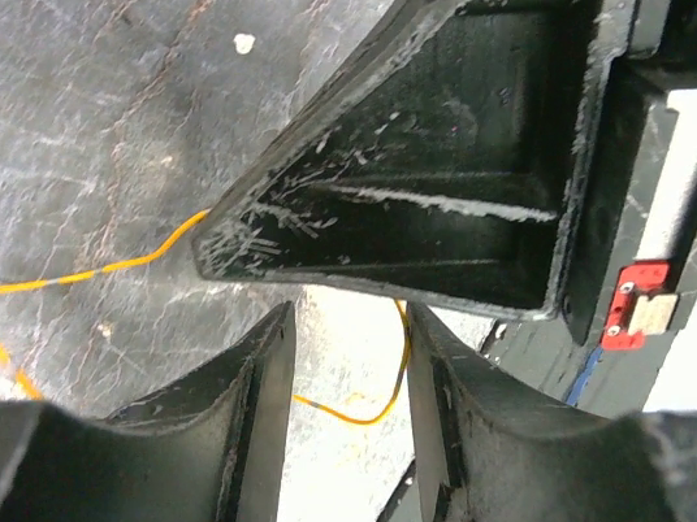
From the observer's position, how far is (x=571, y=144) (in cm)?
8.2

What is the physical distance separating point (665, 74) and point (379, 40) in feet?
0.154

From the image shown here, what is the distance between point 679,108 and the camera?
2.66 inches

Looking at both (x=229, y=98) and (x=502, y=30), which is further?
(x=229, y=98)

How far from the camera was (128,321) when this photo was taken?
0.150 meters

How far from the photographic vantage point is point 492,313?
104 mm

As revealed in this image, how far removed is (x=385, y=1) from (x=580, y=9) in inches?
5.03

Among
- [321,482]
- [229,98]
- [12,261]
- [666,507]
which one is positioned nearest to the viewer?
[666,507]

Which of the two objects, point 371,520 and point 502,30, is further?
point 371,520

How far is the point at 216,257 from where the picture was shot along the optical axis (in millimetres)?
116

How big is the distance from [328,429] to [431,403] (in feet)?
0.307

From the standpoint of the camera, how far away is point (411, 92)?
0.301ft

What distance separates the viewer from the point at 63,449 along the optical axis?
0.123 feet

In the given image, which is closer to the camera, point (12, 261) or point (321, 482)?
point (12, 261)

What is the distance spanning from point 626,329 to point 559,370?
0.164 metres

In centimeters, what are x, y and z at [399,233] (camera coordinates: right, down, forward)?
(1.1, -0.6, 10.8)

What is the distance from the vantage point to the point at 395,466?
7.82 inches

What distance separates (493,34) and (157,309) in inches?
4.70

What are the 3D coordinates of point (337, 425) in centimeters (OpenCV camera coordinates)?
(-0.4, 5.9, 18.5)

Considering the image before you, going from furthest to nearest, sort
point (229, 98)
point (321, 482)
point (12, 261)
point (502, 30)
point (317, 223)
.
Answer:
point (321, 482) > point (229, 98) > point (12, 261) > point (317, 223) > point (502, 30)

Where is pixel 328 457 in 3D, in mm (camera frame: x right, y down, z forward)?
(-7, 71, 184)

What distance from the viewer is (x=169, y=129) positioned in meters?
0.153

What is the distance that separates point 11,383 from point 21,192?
0.051m
